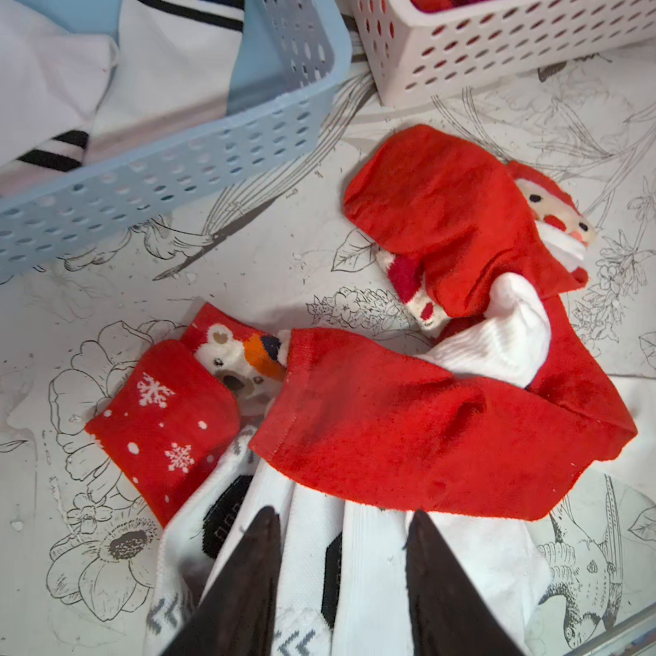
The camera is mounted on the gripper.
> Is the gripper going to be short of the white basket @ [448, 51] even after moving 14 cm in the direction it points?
Yes
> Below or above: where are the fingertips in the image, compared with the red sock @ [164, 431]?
Below
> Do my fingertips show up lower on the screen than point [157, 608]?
No
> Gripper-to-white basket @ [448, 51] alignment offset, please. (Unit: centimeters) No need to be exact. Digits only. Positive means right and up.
6, 12
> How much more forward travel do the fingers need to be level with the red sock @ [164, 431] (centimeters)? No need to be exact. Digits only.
10
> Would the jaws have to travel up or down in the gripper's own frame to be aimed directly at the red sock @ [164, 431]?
down
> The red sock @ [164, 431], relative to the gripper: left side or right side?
left
